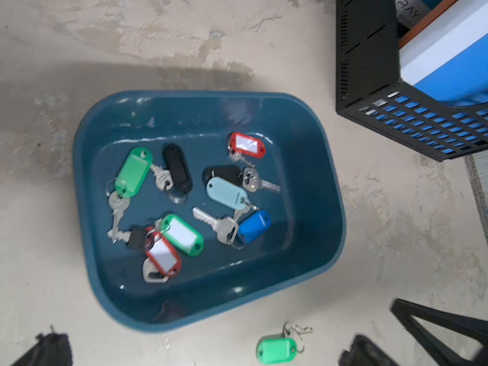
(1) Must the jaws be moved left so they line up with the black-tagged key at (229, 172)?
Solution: no
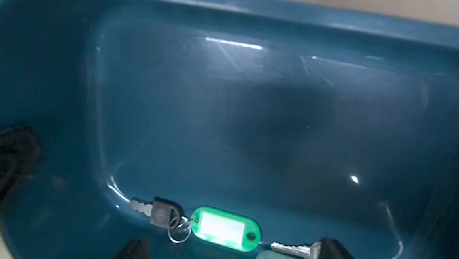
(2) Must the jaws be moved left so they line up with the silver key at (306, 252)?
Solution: no
